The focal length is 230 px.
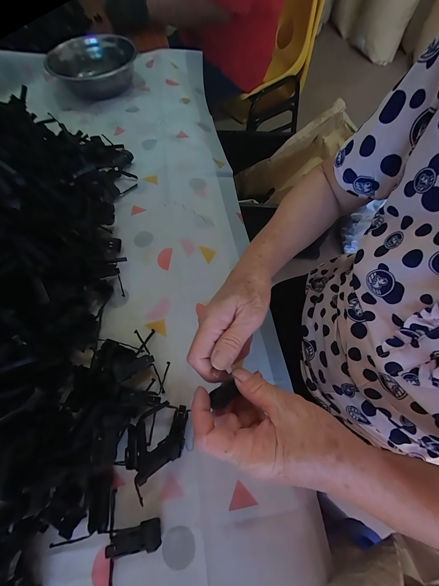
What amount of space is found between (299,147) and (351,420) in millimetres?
956

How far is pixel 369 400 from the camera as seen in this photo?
0.276 m

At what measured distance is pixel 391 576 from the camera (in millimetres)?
201

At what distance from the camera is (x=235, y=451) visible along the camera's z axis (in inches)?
6.44

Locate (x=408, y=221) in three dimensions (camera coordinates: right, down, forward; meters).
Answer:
(0.186, -0.071, 0.224)

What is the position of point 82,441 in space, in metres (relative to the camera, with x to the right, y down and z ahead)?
(-0.138, 0.149, 0.230)

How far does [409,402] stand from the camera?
9.20 inches

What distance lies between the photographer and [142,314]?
0.328 m

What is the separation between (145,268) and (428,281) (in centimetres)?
33.6

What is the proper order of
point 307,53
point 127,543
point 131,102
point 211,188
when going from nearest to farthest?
point 127,543 → point 211,188 → point 131,102 → point 307,53

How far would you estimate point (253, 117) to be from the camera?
924 millimetres

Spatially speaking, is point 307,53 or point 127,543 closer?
point 127,543

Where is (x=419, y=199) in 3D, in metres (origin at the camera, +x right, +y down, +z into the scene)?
(0.179, -0.083, 0.204)

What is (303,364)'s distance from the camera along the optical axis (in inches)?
14.55

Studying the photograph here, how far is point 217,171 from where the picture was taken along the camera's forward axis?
44.4 centimetres

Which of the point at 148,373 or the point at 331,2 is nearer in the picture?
the point at 148,373

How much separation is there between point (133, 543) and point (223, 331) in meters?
0.220

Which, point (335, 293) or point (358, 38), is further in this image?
point (358, 38)

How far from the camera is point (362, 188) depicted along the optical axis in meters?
0.283

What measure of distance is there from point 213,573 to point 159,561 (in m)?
0.053

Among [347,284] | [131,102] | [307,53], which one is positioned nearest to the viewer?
[347,284]

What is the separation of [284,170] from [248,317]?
0.954 metres

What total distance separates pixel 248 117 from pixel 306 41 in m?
0.289
